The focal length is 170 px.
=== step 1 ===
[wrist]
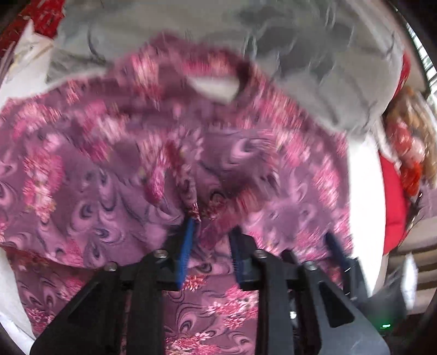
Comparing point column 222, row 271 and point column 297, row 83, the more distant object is point column 297, row 83.
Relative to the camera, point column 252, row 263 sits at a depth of 0.077m.
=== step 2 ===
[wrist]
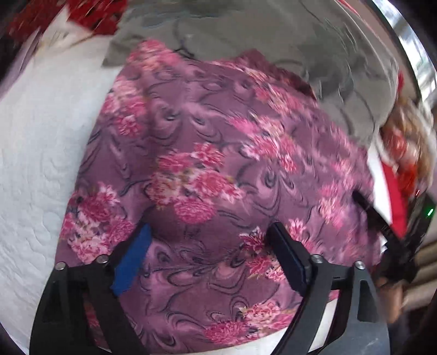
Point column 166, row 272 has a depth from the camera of 0.093m.
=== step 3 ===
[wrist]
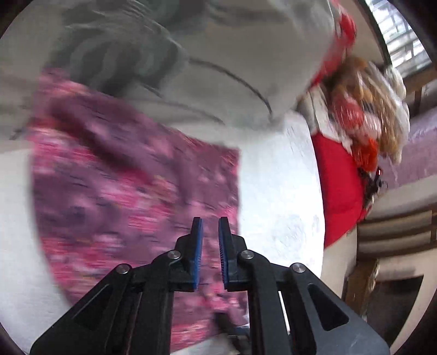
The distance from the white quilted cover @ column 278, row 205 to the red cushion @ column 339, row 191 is 0.344m.
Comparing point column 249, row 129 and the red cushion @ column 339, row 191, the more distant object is the red cushion @ column 339, row 191.
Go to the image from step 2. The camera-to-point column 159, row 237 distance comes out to 0.096m.
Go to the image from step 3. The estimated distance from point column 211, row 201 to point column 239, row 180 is 0.073m.
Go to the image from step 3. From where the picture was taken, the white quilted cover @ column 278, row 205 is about 0.316m away.
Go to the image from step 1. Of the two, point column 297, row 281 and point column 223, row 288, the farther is point column 223, row 288.
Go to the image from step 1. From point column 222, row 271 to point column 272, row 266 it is 0.098m.
